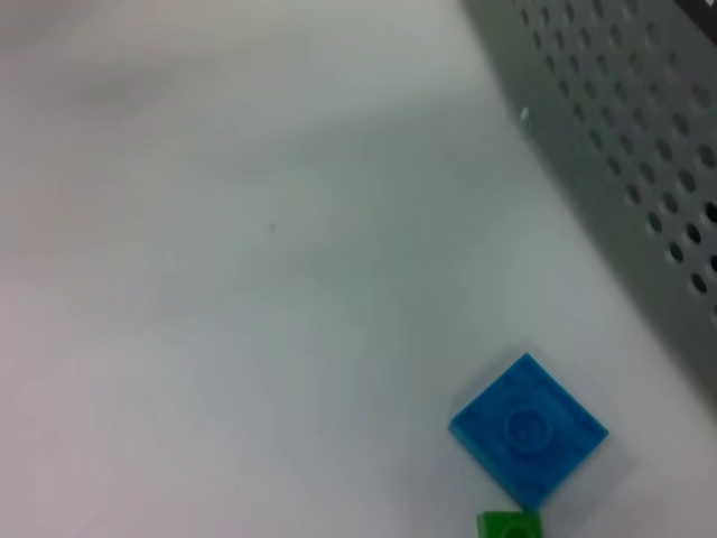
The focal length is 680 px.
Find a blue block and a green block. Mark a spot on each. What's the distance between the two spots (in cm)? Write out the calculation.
Blue block: at (527, 430), depth ≈ 19.6 cm
Green block: at (521, 520), depth ≈ 18.5 cm
Offset across the image ≈ 2.2 cm
Depth offset = 19.6 - 18.5 = 1.1 cm
Straight-line distance = √(offset across the image² + depth offset²) = √(2.2² + 1.1²) = 2.5 cm
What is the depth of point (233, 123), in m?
0.248
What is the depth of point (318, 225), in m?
0.230
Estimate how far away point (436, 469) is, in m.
0.197
